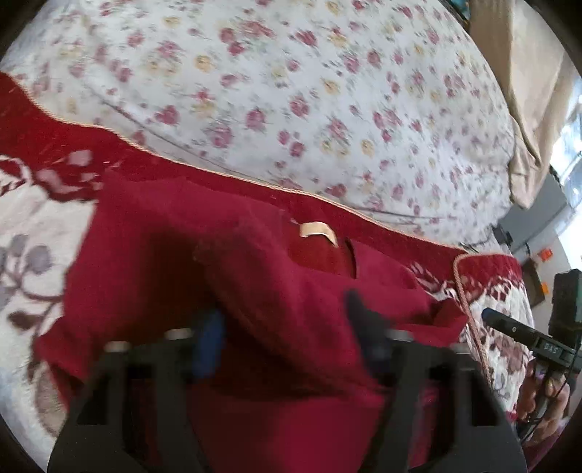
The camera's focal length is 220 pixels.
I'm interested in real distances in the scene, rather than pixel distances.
As the crow flies, the spot at pixel (x=261, y=107) to the spot at pixel (x=355, y=141) is 142 mm.
As the crow flies, the spot at pixel (x=379, y=93) to the spot at pixel (x=329, y=88) is 96 mm.
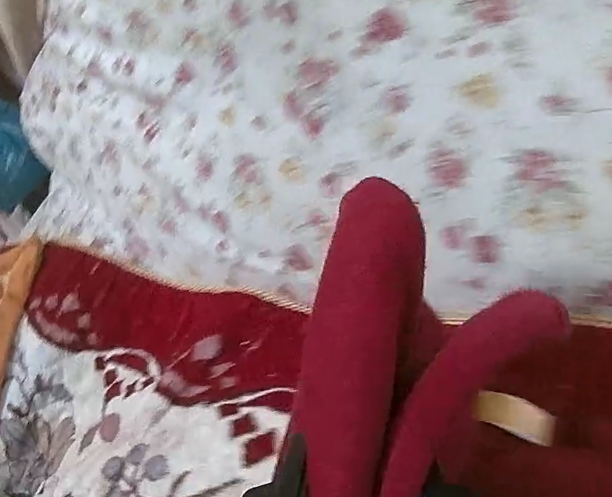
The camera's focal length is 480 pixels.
As the crow flies, the spot at pixel (x=149, y=252) to the spot at pixel (x=370, y=357) is 535 mm.
As the crow flies, the spot at pixel (x=180, y=12) to the spot at pixel (x=505, y=161) is 349 mm.
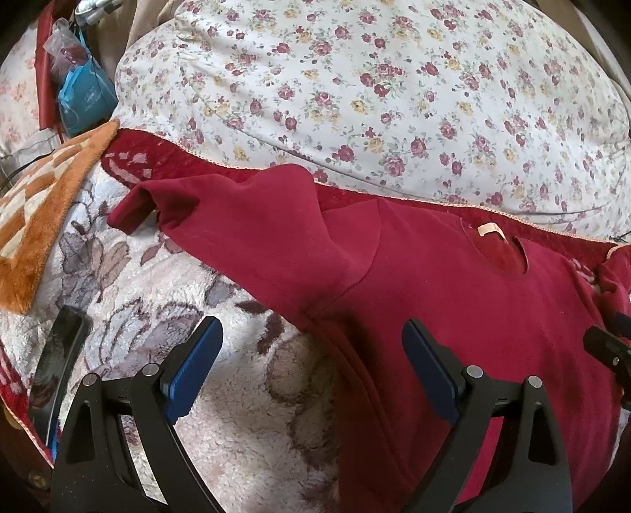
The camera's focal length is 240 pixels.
As the crow flies, the spot at pixel (x=299, y=272) to the spot at pixel (x=137, y=260) is 204 mm.
As the crow flies, the spot at pixel (x=355, y=412) to the spot at pixel (x=498, y=285) is 178 mm.
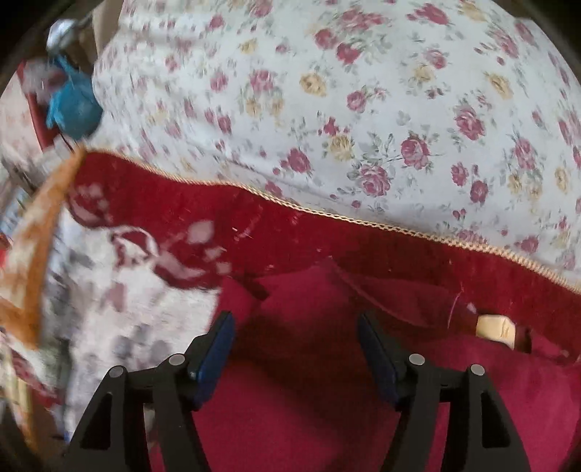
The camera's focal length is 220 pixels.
As the crow flies, the spot at pixel (x=202, y=207) to the spot at pixel (x=255, y=171) is 75 mm.
As the crow flies, the spot at pixel (x=281, y=280) to the spot at pixel (x=147, y=119) is 340 mm.
